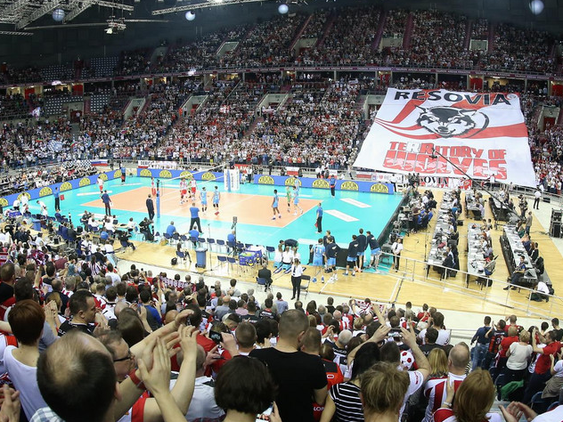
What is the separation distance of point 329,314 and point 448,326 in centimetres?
756

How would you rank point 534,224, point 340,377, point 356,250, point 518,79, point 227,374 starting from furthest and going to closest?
point 518,79 > point 534,224 > point 356,250 > point 340,377 > point 227,374

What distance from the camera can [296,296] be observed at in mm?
19124

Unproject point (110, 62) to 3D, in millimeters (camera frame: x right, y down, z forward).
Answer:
(-19334, -16774, 65003)

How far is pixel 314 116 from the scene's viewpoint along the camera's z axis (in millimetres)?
50510

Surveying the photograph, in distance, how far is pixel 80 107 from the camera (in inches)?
2427

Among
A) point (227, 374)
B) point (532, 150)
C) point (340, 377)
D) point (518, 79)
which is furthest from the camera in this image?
point (518, 79)

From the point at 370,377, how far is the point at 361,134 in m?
44.7

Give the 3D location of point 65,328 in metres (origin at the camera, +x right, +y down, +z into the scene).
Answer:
(-2.15, 1.17, 5.66)

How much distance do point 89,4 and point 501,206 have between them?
3368 centimetres

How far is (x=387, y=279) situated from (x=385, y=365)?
60.0 ft

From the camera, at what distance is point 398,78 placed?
5543 cm

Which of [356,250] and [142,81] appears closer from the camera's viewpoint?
[356,250]

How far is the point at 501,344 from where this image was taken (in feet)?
33.2

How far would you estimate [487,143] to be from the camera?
137 ft

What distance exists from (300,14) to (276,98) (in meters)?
14.7

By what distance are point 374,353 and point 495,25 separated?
58.6 meters

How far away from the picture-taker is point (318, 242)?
76.2 ft

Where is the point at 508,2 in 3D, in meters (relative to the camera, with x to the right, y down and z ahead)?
(21.84, -20.13, 56.42)

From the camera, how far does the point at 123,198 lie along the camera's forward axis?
121ft

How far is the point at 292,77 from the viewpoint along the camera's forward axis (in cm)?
6010

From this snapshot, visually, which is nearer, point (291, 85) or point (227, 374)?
point (227, 374)

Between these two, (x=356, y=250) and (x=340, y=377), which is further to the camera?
(x=356, y=250)
